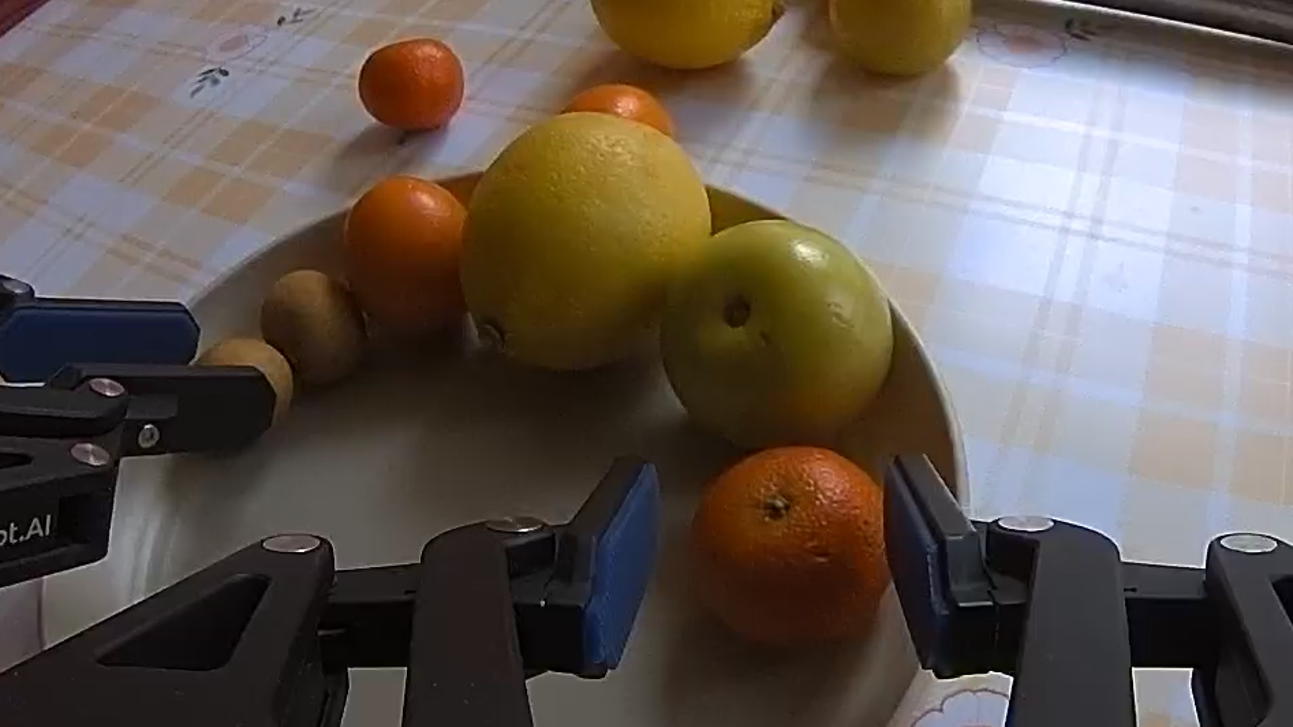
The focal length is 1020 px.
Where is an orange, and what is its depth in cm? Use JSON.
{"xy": [791, 533], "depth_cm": 16.9}
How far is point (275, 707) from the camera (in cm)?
6.2
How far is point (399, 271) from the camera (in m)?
0.231
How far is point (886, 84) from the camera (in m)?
0.332
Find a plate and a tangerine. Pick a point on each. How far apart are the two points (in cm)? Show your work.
Plate: pixel (434, 440), depth ≈ 22.5 cm
Tangerine: pixel (404, 224), depth ≈ 23.2 cm
Difference in the image plane ≈ 5.1 cm
Depth difference = 23.2 - 22.5 = 0.7 cm
Total distance = sqrt(difference in the image plane^2 + depth difference^2) = sqrt(5.1^2 + 0.7^2) = 5.1 cm
